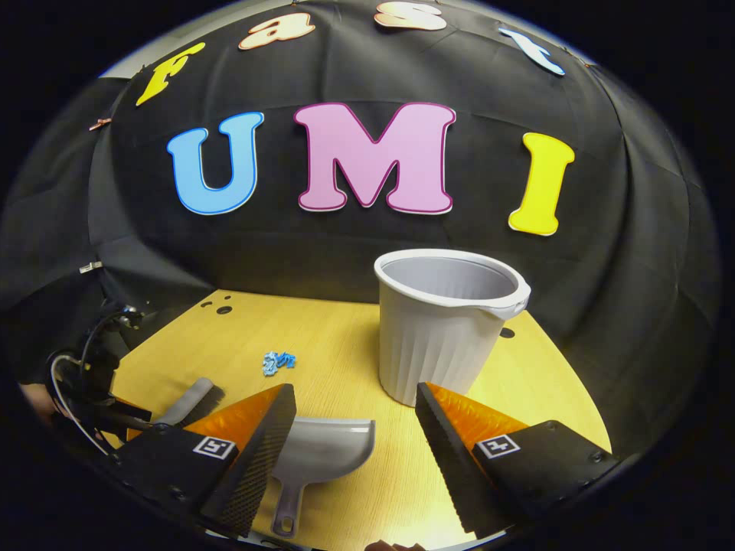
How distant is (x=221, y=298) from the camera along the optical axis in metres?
0.77

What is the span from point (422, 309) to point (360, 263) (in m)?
0.42

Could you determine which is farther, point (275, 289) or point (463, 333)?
point (275, 289)

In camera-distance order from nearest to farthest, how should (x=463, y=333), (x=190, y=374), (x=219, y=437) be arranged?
(x=219, y=437) < (x=463, y=333) < (x=190, y=374)

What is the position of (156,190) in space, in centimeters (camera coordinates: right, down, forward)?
(-76.0, -36.2, 59.5)

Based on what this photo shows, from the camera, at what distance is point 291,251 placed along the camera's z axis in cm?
68.8

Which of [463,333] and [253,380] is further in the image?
[253,380]

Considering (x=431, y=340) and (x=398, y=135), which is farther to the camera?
(x=398, y=135)

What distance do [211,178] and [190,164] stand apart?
109mm

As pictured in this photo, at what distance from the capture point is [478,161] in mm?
496

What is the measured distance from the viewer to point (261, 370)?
17.58 inches

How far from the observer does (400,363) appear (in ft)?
1.10

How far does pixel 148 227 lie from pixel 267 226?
1.953 feet

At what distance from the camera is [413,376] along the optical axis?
327mm

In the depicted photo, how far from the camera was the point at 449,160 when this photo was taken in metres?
0.51

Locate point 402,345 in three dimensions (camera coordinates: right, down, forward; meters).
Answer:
(0.048, 0.107, 0.319)

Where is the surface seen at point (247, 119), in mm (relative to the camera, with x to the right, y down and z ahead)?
(-318, -494, 484)

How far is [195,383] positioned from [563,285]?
3.321ft

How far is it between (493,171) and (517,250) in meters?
0.25

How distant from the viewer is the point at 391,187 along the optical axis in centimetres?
56.6

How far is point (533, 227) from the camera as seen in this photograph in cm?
55.3

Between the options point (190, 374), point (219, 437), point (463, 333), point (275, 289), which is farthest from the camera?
point (275, 289)

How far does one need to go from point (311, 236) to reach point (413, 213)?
11.19 inches
